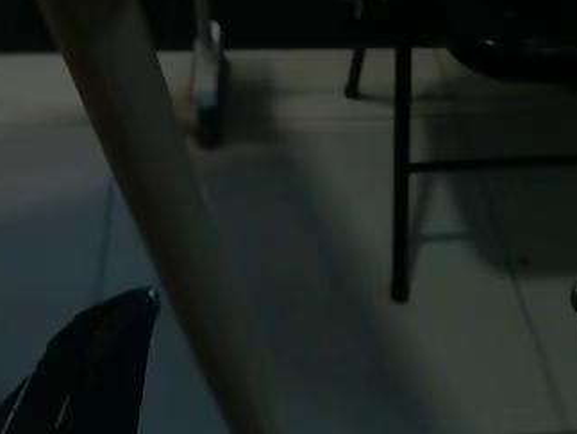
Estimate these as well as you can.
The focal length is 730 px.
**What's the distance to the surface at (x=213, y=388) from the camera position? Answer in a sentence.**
The camera sees the surface at (x=213, y=388) at a depth of 0.545 metres.

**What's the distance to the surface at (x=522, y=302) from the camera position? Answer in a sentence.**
The camera sees the surface at (x=522, y=302) at a depth of 0.953 metres.

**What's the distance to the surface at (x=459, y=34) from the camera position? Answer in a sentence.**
The camera sees the surface at (x=459, y=34) at a depth of 0.716 metres.

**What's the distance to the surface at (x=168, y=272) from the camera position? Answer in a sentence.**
The camera sees the surface at (x=168, y=272) at a depth of 0.457 metres.

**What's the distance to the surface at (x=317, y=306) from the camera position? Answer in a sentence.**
The camera sees the surface at (x=317, y=306) at a depth of 0.942 metres.

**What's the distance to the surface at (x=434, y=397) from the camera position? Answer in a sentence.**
The camera sees the surface at (x=434, y=397) at a depth of 0.865 metres.

